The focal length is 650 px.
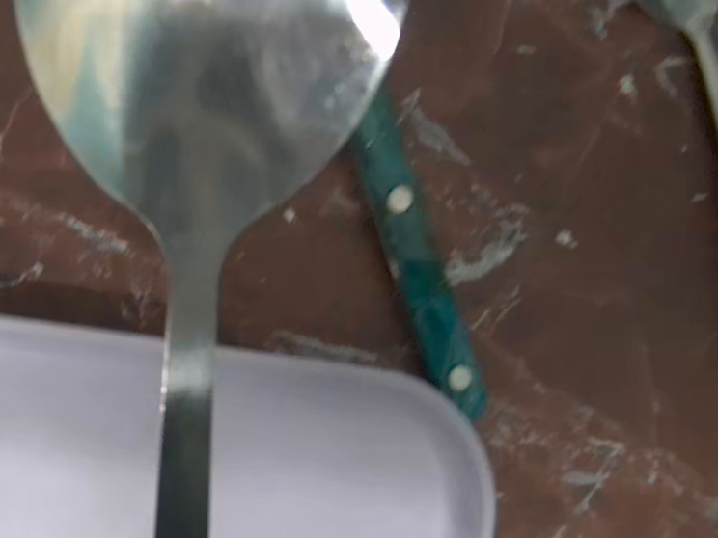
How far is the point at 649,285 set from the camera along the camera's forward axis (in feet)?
0.68

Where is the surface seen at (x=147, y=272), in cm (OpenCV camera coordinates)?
(-5.6, 0.0, 16.6)

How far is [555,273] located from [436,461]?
58mm

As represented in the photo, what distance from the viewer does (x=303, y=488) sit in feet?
0.57

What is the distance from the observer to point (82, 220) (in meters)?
0.16

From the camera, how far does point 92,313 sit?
162mm

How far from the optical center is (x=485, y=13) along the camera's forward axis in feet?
0.64

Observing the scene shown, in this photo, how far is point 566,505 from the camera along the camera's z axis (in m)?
0.20

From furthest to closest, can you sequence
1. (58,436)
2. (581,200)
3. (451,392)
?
(581,200), (451,392), (58,436)

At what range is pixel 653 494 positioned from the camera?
8.13 inches

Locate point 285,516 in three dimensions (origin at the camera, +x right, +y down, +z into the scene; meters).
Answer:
(-0.020, 0.062, 0.172)

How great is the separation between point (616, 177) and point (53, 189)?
0.495 ft

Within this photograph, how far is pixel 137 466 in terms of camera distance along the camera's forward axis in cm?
16.0

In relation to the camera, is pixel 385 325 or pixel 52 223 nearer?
pixel 52 223

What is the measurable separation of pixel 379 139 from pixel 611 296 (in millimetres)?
78

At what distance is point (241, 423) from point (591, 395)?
9.8 centimetres

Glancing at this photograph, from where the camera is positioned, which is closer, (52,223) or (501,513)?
(52,223)

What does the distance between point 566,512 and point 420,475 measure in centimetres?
4.5

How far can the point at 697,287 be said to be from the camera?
0.21m

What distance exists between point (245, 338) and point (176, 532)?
9.5cm

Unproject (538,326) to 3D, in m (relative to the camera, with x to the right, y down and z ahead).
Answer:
(0.046, 0.016, 0.198)

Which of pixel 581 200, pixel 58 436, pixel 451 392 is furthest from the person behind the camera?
pixel 581 200
